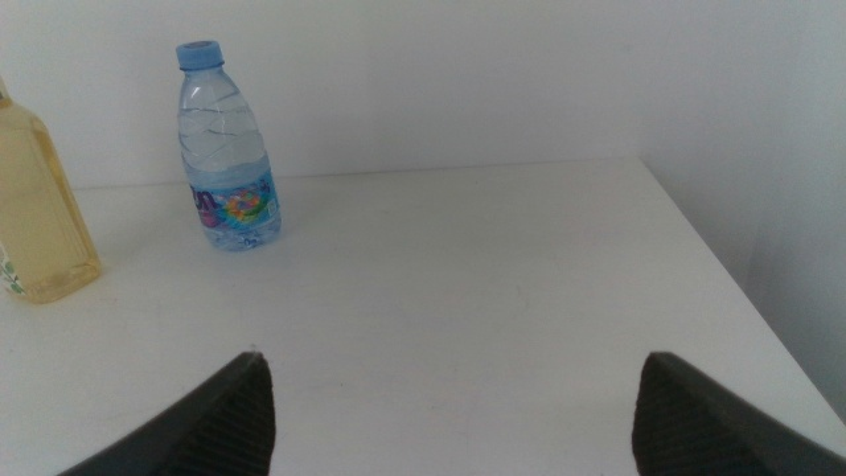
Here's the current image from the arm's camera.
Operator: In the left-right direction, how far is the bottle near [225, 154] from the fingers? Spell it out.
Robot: sixteen centimetres to the left
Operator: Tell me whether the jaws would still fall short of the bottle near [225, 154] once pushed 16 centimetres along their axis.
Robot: yes
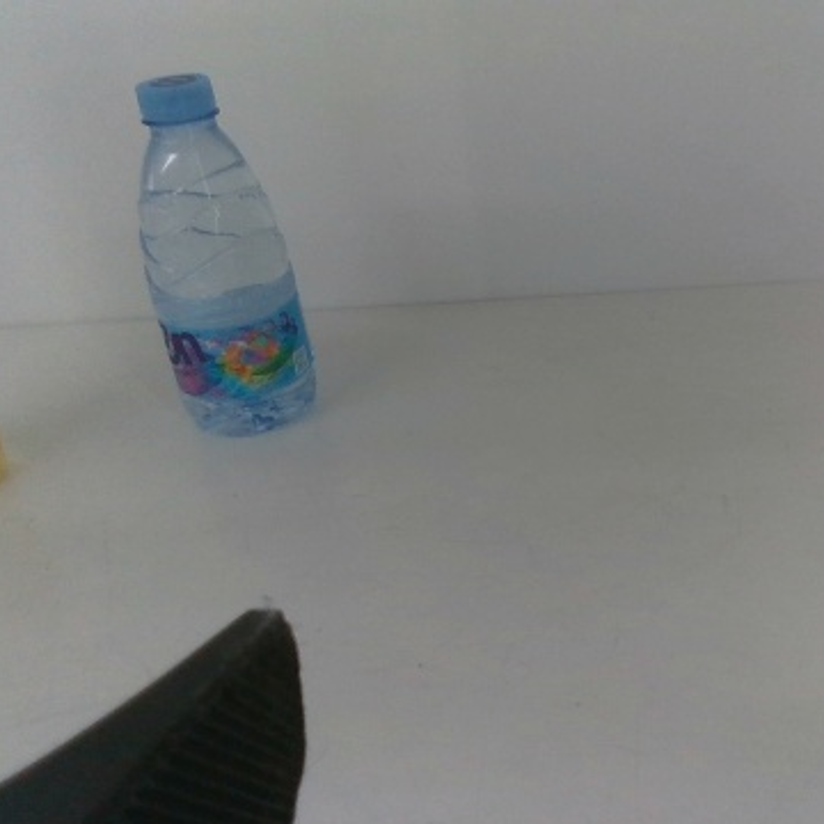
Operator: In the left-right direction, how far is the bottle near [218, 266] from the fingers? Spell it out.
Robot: sixteen centimetres to the left
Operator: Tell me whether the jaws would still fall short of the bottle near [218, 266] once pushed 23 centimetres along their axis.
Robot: yes
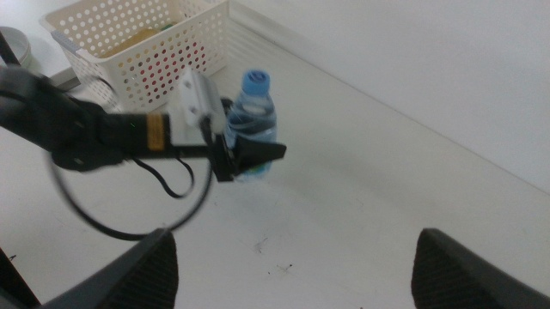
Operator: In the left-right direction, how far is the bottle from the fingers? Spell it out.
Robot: three centimetres to the left
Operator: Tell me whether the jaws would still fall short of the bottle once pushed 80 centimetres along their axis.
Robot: no
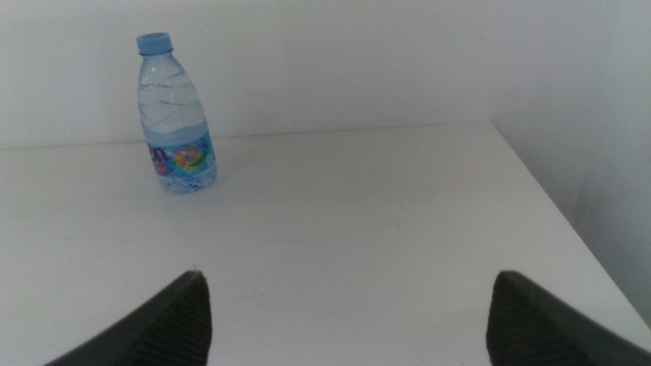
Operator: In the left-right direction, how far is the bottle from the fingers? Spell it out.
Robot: sixteen centimetres to the left
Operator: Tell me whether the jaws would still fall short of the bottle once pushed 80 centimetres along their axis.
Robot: no
